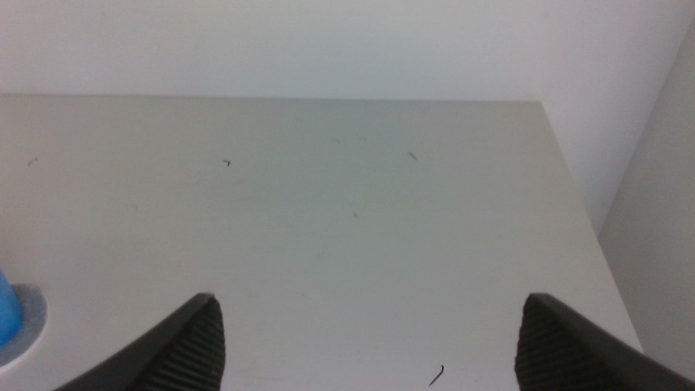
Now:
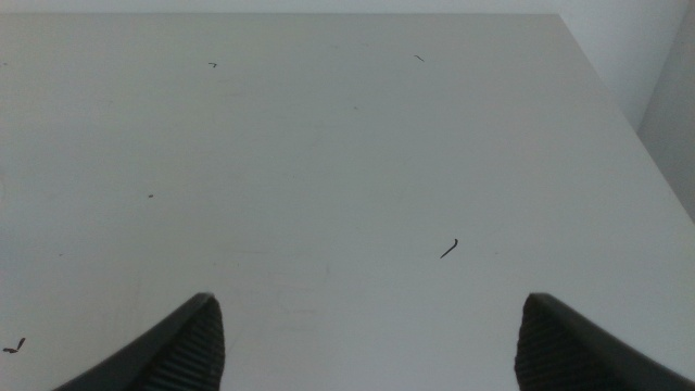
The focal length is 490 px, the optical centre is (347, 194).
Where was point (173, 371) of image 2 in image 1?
on the gripper
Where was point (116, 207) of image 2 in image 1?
[150, 327]
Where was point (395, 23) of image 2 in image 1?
[391, 112]
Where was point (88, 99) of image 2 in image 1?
[116, 203]
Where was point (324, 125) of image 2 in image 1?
[328, 234]
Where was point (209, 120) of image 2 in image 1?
[226, 227]
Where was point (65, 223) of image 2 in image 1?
[107, 344]
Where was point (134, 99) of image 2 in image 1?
[157, 203]
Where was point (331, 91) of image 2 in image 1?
[334, 195]
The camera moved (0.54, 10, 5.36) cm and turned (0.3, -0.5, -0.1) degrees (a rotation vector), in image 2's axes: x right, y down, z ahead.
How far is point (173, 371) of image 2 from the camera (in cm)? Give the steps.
Match in image 1: it moves with the camera, so can't triangulate
Depth by eye ~ 8.7 cm
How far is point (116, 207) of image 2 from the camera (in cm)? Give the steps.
Match in image 1: (150, 327)
Lens distortion: small
With the camera's turn undone = (150, 327) rotated by (-0.3, 0.5, 0.1) degrees = (154, 329)
Disparity in y = 329 - 207 = 122 px
Pixels from centre = 329 - 194 = 135 px
Depth = (focal length * move down - pixels from centre * move ahead) / disparity = (490 * 10 - 135 * 5.36) / 122 = (4900 - 723.6) / 122 = 4176.4 / 122 = 34.2 cm
